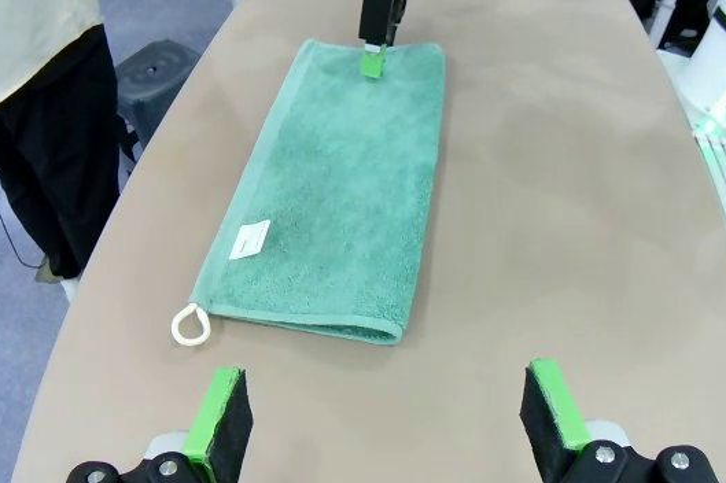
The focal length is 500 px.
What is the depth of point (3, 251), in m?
1.342
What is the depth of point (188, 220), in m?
0.405
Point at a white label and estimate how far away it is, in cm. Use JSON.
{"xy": [251, 236], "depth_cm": 39.5}
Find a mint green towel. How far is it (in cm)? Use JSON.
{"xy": [339, 169], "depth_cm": 43.5}
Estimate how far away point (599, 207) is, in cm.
43.0
